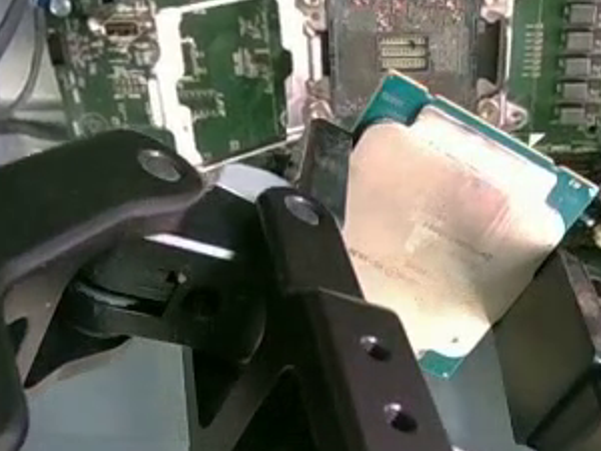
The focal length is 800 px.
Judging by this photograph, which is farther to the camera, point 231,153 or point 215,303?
point 231,153

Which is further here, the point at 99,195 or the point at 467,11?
the point at 467,11

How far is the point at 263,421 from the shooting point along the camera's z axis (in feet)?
0.296

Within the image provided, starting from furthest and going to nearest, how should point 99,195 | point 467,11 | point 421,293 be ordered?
point 467,11 → point 421,293 → point 99,195

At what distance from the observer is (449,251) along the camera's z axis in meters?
0.148

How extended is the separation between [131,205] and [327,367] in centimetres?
3.3

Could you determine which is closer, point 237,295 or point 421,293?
point 237,295

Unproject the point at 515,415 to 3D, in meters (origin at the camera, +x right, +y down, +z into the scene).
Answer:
(0.038, 0.033, 0.135)

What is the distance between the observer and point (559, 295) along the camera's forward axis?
13.9 centimetres

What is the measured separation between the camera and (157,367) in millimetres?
303

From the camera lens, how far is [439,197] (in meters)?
0.142

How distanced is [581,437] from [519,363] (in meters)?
0.029

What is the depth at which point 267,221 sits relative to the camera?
4.22 inches

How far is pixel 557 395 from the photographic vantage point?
0.412 ft

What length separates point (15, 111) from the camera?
367 mm

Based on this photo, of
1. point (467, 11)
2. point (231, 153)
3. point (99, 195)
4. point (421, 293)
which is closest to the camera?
point (99, 195)

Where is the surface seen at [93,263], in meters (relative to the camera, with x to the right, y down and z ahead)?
(-0.025, 0.005, 0.100)

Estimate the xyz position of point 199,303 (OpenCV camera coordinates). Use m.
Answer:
(-0.013, 0.011, 0.107)

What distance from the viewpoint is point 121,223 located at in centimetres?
9.5

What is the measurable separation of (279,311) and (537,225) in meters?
0.068

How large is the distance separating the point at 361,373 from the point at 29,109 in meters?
0.319

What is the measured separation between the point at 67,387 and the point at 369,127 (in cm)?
19.7

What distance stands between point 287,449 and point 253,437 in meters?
0.014
